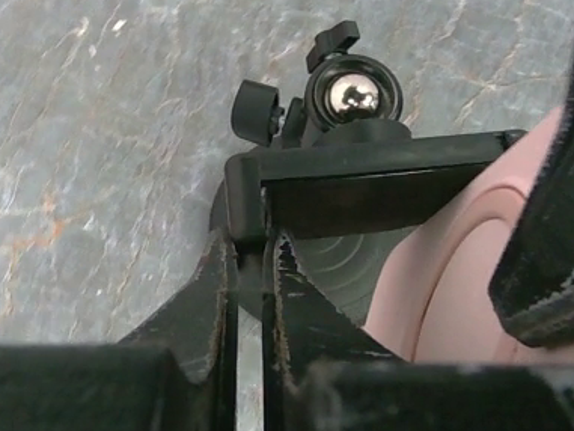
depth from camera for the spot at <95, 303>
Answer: 32.2 cm
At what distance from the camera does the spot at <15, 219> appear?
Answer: 33.4 cm
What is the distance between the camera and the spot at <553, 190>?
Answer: 7.9 cm
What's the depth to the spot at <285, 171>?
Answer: 13.9 cm
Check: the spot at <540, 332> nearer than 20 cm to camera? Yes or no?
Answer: Yes
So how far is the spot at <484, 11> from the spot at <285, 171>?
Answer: 28.0 cm
